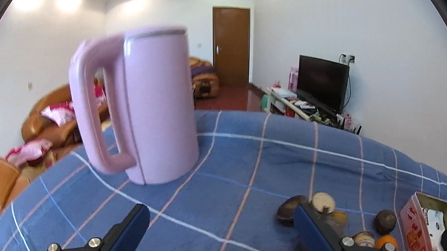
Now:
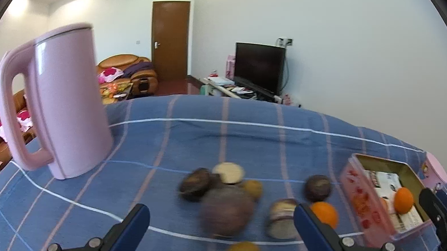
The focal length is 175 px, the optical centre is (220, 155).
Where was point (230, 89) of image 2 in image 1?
[293, 102]
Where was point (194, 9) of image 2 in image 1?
[254, 17]
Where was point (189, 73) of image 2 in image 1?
[250, 80]
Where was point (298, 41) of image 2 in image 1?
[359, 58]
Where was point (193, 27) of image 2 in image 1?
[254, 35]
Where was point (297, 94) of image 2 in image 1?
[358, 115]
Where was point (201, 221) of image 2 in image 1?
[296, 245]
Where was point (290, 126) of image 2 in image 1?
[368, 160]
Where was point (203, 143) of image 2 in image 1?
[295, 168]
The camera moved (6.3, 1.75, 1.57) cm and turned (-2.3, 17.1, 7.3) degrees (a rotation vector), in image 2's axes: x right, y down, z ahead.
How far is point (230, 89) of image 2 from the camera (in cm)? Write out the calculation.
In image 1: (293, 102)
Lens distortion: too large to triangulate
Depth by eye ≈ 176.1 cm
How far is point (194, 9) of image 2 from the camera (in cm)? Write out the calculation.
In image 1: (254, 17)
Lens distortion: too large to triangulate
Depth by eye ≈ 297.0 cm
